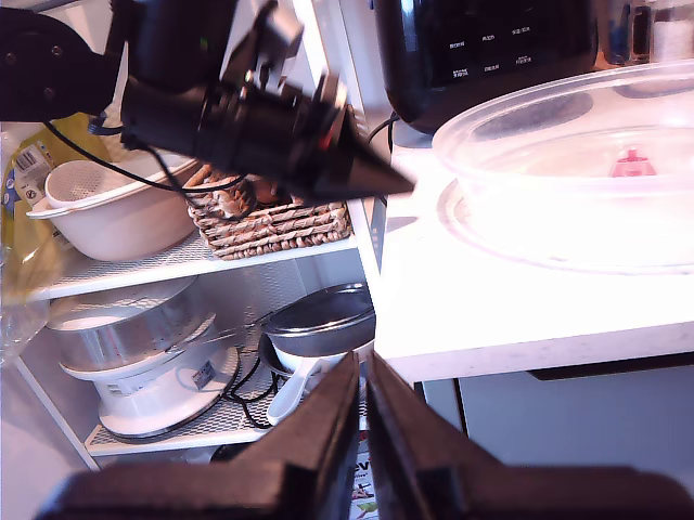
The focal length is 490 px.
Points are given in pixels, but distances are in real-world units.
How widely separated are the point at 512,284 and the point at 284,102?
18.9 centimetres

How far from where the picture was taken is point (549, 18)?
1.632 feet

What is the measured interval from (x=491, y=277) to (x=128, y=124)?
0.25 metres

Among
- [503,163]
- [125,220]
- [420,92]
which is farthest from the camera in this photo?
[125,220]

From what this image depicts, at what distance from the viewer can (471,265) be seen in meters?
0.32

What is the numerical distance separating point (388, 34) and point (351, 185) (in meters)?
0.28

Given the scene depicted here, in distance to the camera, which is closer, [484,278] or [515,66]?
[484,278]

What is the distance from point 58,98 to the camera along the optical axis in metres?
0.29

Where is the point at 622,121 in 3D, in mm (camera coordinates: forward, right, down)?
(485, 263, -135)

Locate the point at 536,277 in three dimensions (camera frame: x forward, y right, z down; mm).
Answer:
(292, 108, 11)

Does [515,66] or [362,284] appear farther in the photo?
[362,284]

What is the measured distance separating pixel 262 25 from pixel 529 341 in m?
0.26

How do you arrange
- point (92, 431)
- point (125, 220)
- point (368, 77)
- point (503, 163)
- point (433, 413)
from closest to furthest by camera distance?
1. point (433, 413)
2. point (503, 163)
3. point (125, 220)
4. point (368, 77)
5. point (92, 431)

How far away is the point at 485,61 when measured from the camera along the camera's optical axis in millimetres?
503

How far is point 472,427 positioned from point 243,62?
27.3 cm

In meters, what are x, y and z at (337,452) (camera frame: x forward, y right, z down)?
(0.089, -0.003, 0.035)

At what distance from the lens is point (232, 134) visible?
0.33m

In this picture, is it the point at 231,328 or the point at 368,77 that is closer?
the point at 368,77

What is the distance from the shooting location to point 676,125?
45.5 cm

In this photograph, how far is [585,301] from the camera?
26.2 cm

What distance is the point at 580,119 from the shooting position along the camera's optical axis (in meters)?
0.49

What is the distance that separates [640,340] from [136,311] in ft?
2.33

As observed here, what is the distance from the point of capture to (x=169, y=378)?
846mm
